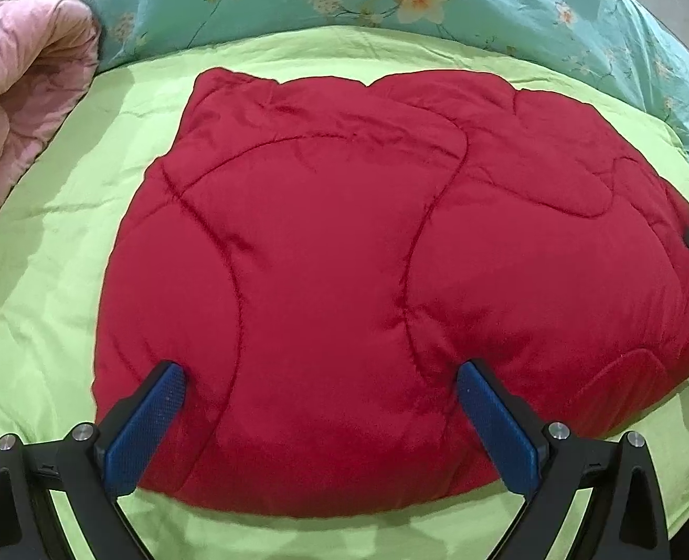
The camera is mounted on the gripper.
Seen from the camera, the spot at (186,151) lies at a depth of 0.16 m.
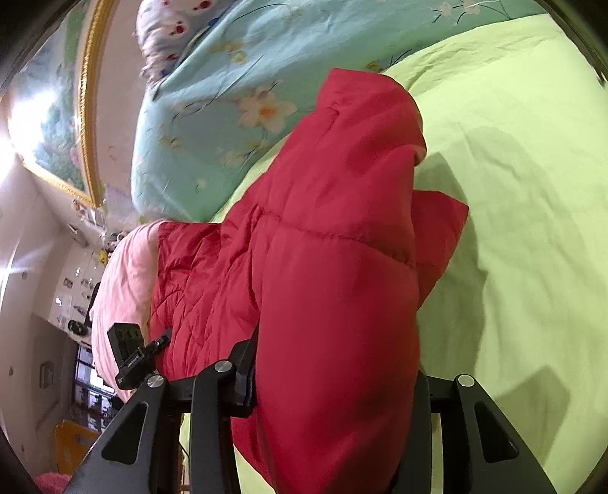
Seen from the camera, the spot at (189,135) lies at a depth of 0.40 m.
